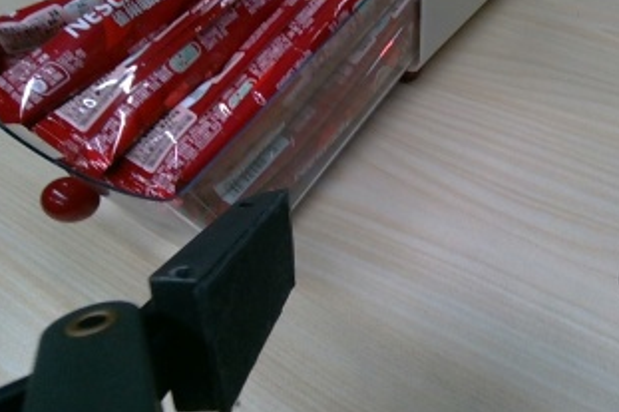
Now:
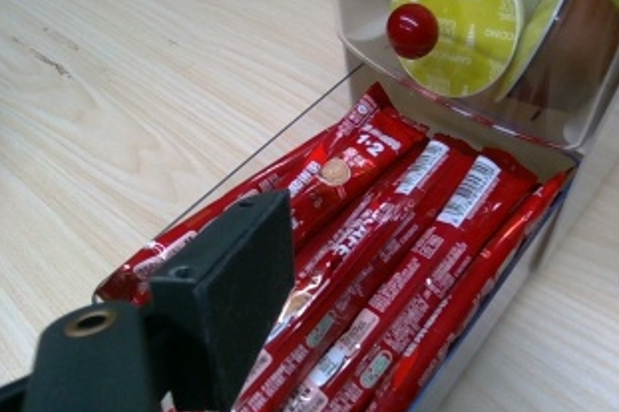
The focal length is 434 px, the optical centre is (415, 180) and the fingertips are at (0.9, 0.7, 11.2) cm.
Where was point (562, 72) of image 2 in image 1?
out of view
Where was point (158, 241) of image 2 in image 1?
[19, 12]
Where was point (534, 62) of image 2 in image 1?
out of view
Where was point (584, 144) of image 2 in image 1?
out of view
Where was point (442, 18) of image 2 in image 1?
out of view
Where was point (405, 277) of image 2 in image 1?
[269, 23]
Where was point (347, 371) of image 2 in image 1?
[214, 94]
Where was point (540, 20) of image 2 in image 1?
out of view
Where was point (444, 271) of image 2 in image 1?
[307, 16]
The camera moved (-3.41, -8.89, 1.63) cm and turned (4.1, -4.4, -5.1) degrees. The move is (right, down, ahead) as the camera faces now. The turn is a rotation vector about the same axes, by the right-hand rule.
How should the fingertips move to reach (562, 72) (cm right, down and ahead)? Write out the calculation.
Match in image 1: out of view, so can't triangulate
Depth ~ 13.8 cm
Right of the camera = (x - centre x) * depth / focal length = (562 - 415) * 13.8 / 434 = 4.7 cm
Down from the camera = (y - centre y) * depth / focal length = (72 - 180) * 13.8 / 434 = -3.4 cm
From the fingertips = (right, down, depth) - fingertips = (4.7, -3.4, 13.8) - (0.9, 0.7, 11.2) = (3.8, -4.1, 2.6) cm
Between the fingers? no
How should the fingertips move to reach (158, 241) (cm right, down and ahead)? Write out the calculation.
Match in image 1: (19, 12)
Lens distortion: small
Without the rotation = (19, 12) rotated by (-4.1, 4.4, 5.1) degrees = (99, 26)
Shift in y = 26 - 241 = -215 px
Pixels from centre = 26 - 180 = -154 px
Depth = (focal length * move down - pixels from centre * move ahead) / shift = (434 * (-8.89) - (-154) * 1.63) / (-215) = (-3858.26 - (-251.02)) / (-215) = -3607.24 / (-215) = 16.8 cm
Right of the camera = (x - centre x) * depth / focal length = (158 - 415) * 16.8 / 434 = -9.9 cm
Down from the camera = (y - centre y) * depth / focal length = (241 - 180) * 16.8 / 434 = 2.4 cm
From the fingertips = (right, down, depth) - fingertips = (-9.9, 2.4, 16.8) - (0.9, 0.7, 11.2) = (-10.8, 1.7, 5.6) cm
Between the fingers? no
